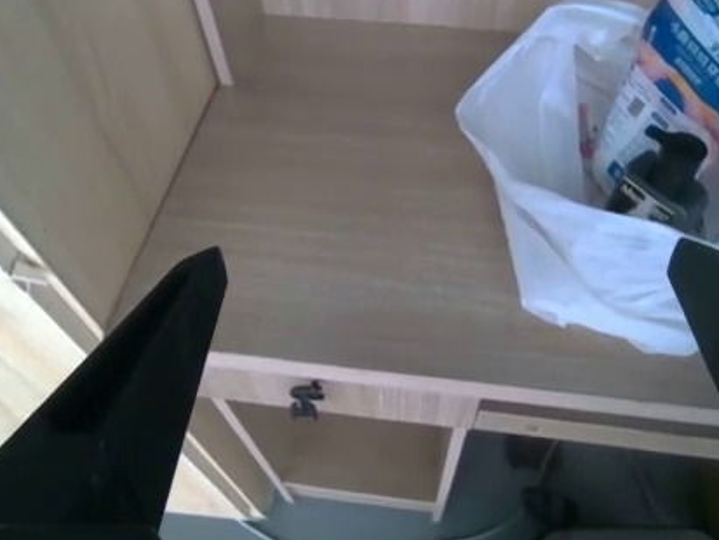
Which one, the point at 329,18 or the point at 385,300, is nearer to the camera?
the point at 385,300

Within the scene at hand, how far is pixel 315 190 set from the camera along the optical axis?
0.553 meters

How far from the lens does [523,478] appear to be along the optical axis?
3.396 ft

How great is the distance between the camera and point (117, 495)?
8.6 cm

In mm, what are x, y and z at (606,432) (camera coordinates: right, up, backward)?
(227, -150, -522)

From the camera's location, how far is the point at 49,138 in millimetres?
391

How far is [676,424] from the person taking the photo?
0.492 metres

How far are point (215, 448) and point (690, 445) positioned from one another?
1.766ft

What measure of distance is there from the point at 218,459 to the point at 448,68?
558 millimetres

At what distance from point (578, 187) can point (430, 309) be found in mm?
190

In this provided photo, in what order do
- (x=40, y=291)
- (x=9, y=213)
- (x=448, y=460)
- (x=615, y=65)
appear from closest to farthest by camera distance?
(x=9, y=213)
(x=40, y=291)
(x=615, y=65)
(x=448, y=460)

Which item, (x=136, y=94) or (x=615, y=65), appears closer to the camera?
(x=136, y=94)

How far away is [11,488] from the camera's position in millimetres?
75

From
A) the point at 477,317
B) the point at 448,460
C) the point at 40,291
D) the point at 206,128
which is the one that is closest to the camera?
the point at 40,291

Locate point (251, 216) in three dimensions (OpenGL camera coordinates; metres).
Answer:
(-0.098, 0.047, -0.536)

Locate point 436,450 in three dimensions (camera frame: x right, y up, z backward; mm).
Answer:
(128, -305, -970)

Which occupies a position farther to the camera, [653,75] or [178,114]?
[178,114]

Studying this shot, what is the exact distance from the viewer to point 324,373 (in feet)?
1.494

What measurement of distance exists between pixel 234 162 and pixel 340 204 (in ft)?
0.388

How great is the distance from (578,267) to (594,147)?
18.7 centimetres

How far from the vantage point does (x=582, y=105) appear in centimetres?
56.7

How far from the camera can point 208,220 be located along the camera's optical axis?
1.755ft

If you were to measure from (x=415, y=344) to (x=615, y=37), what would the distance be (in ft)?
1.120
